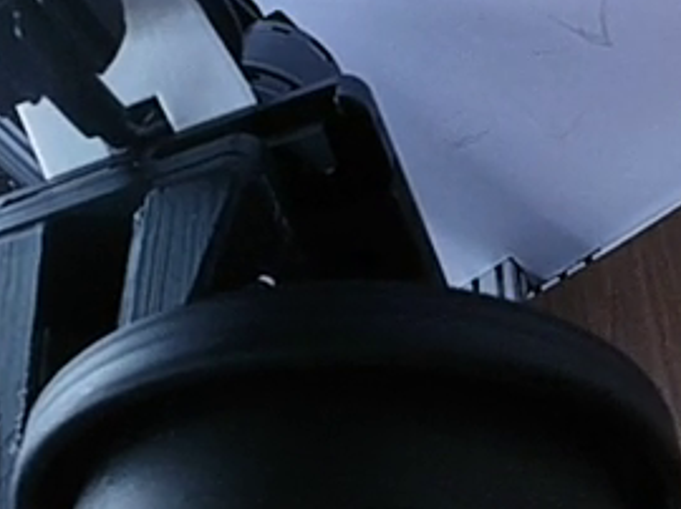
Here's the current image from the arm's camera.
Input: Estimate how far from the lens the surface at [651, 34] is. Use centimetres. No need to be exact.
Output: 69cm
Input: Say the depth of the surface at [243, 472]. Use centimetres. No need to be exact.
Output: 8cm
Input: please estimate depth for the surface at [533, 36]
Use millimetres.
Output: 702mm
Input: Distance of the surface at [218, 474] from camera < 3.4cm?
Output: no
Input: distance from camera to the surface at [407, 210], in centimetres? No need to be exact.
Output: 18cm
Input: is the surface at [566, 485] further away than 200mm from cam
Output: no
